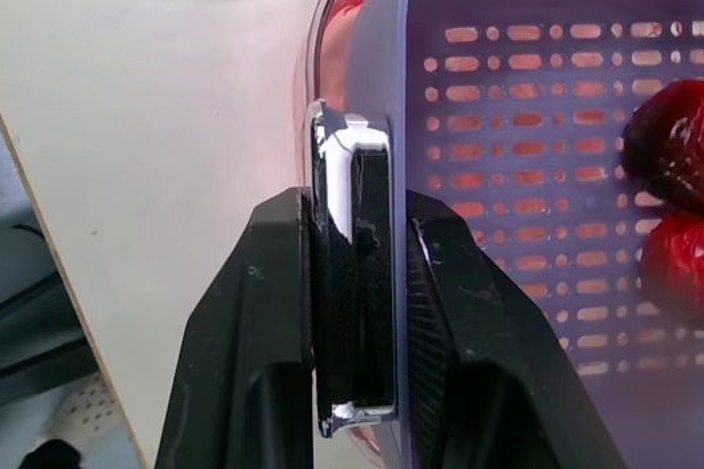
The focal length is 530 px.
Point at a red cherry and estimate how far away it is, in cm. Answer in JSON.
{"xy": [674, 133], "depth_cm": 14.8}
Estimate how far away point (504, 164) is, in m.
0.160
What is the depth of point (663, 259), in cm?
15.9
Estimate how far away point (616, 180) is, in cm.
16.5
